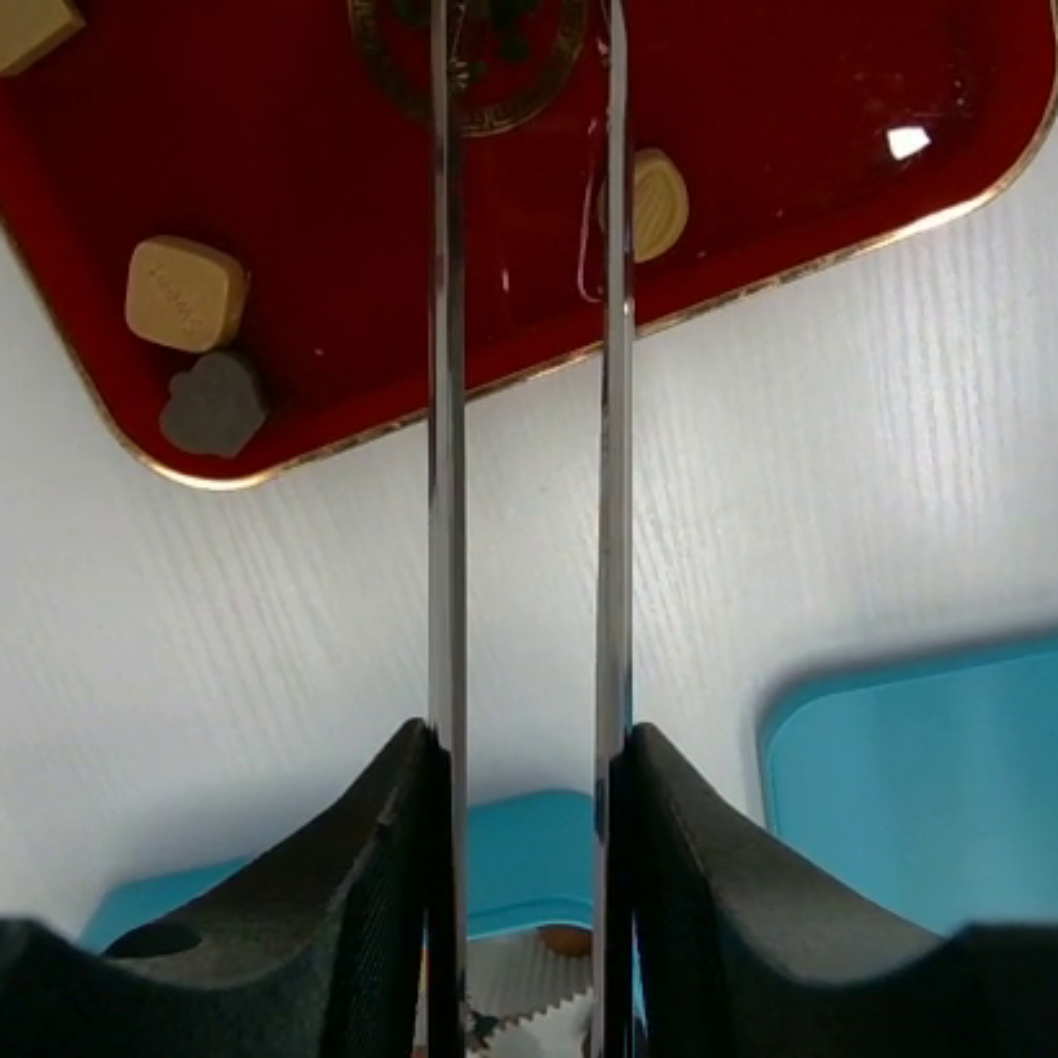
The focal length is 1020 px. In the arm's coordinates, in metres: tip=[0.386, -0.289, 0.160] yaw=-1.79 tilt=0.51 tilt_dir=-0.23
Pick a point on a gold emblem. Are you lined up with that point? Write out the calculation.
Gold emblem: at (473, 65)
Spot straight below the gripper: (531, 507)
Error right in the image ~ -0.013 m
Error up in the image ~ 0.108 m
Image right, in the arm's axes = (cos(yaw), sin(yaw)) = (cos(-1.79), sin(-1.79)) = (-0.217, -0.976)
Image up, in the arm's axes = (-sin(yaw), cos(yaw)) = (0.976, -0.217)
Move = error right * image right + error up * image up = -0.013 * (-0.217, -0.976) + 0.108 * (0.976, -0.217) = (0.108, -0.011) m
Target = tip + move = (0.386, -0.289) + (0.108, -0.011) = (0.494, -0.300) m
Length of the move = sqrt(0.108**2 + (-0.011)**2) = 0.109 m
Lined up (within 0.02 m)? 0.109 >= 0.02, so no
